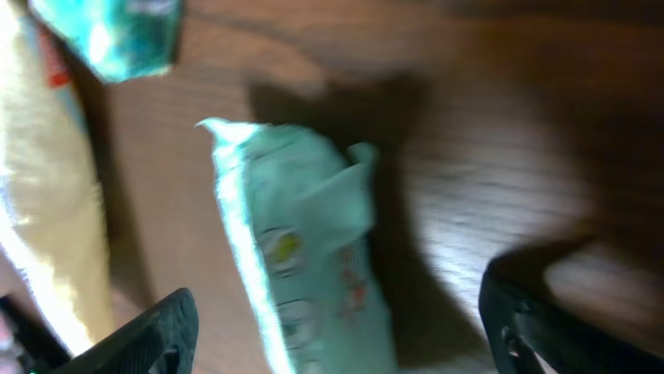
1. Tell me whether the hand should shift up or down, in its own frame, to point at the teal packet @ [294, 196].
up
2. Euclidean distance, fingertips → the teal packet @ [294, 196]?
3.4 cm
